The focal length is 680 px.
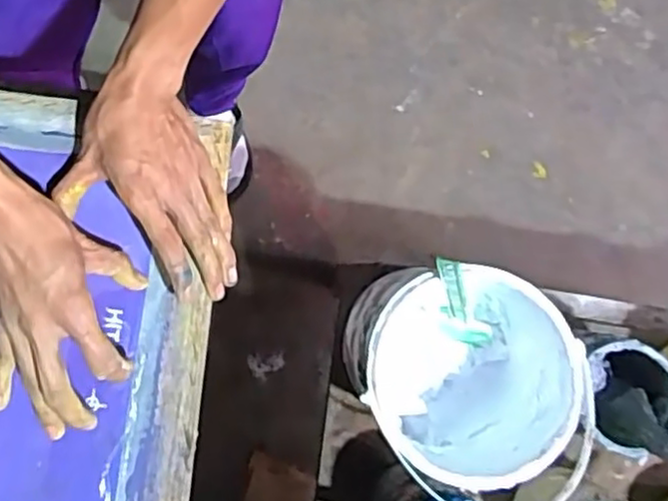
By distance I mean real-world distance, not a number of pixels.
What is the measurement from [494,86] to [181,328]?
1095 millimetres

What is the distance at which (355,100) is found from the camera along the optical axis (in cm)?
139.1

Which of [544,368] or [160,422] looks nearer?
[160,422]

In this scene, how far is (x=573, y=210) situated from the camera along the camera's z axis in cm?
145.2

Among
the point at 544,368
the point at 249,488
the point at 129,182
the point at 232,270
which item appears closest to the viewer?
the point at 129,182

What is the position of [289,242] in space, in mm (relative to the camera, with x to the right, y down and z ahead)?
(-95, -22, 1383)

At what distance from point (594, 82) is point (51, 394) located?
1346 millimetres

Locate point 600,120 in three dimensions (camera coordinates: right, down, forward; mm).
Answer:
(541, -279, 1480)

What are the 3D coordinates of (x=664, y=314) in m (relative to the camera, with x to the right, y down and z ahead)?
(0.386, 0.066, 0.913)

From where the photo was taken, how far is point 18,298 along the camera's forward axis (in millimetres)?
426

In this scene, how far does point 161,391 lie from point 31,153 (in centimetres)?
20.5

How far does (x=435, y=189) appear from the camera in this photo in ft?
4.662

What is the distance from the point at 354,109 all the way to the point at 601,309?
2.161 ft

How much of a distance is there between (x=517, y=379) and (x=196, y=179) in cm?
45.8

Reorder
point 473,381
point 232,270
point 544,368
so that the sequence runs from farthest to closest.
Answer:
point 473,381 → point 544,368 → point 232,270

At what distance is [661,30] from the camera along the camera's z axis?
153.1cm

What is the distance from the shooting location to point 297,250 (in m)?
1.381

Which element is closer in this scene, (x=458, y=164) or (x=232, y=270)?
(x=232, y=270)

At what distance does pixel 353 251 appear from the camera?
137.7cm

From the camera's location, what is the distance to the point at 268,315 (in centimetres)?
137.0

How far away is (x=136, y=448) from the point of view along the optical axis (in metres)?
0.504

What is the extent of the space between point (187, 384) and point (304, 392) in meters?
0.846
